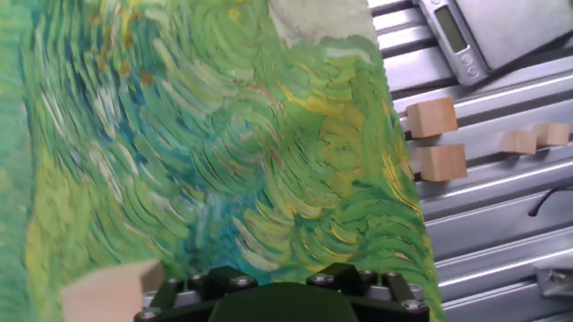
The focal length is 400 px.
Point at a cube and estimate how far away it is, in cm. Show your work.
Position in the image: (520, 139)
Edges: (518, 153), (520, 130)
Apparent span = sqrt((520 - 518)^2 + (153 - 130)^2) = 23 px
Physical span: about 2.1 cm
Distance from the camera = focal length * physical span / apparent span = 400 * 2.1 / 23 = 36.5 cm
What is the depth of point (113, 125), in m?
0.364
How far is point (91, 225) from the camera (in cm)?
36.3
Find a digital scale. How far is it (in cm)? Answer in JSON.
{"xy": [488, 31], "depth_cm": 36.2}
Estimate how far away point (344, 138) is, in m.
0.374
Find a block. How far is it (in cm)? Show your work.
Position in the image: (432, 120)
Edges: (428, 101), (435, 135)
Apparent span = sqrt((435 - 428)^2 + (135 - 101)^2) = 35 px
Physical span: about 3.0 cm
Distance from the camera = focal length * physical span / apparent span = 400 * 3.0 / 35 = 34.3 cm
